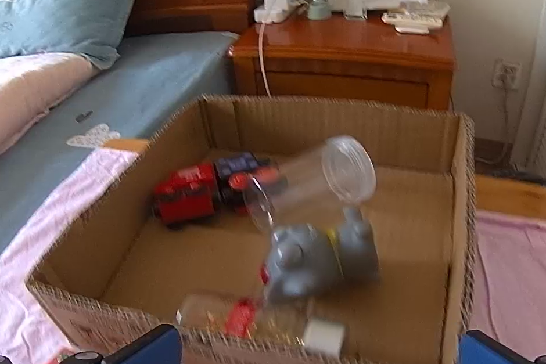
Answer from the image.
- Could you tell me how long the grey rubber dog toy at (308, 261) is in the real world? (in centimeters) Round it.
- 7 cm
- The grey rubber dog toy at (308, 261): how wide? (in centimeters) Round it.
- 4 cm
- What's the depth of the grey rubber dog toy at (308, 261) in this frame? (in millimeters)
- 249 mm
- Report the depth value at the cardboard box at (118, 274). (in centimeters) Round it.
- 30 cm
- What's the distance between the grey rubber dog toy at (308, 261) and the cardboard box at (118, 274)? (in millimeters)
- 158 mm
